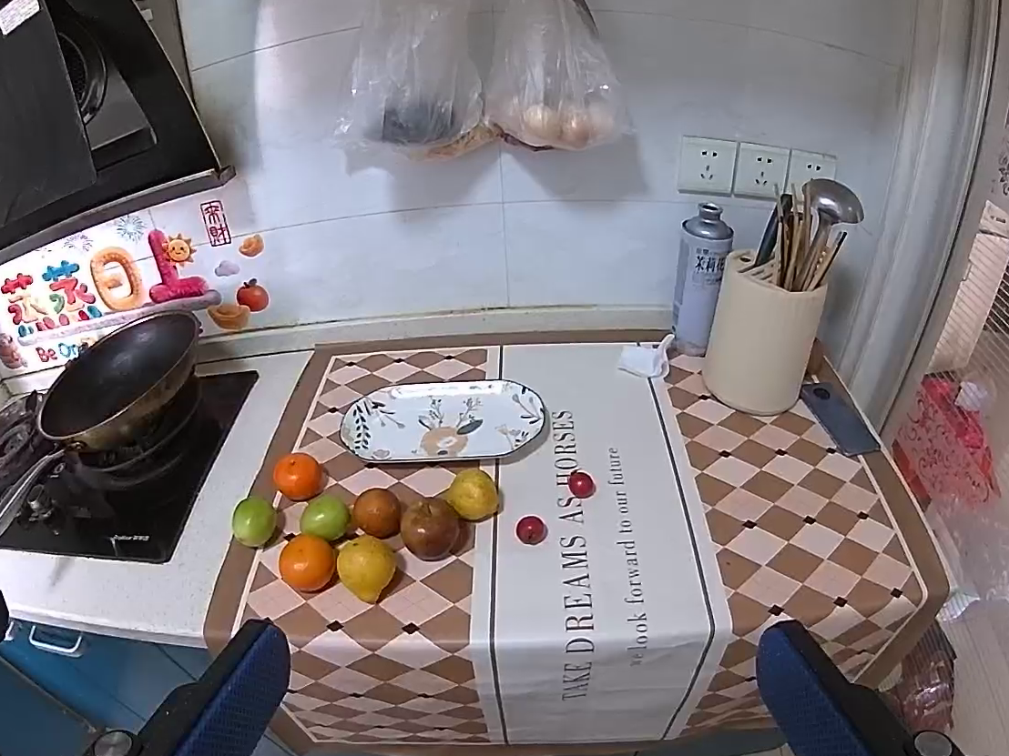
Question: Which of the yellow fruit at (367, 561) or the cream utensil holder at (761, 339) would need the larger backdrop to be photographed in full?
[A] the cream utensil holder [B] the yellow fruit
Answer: [A]

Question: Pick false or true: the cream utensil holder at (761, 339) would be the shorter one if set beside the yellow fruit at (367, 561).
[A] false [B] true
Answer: [A]

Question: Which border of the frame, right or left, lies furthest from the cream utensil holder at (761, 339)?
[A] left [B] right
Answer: [A]

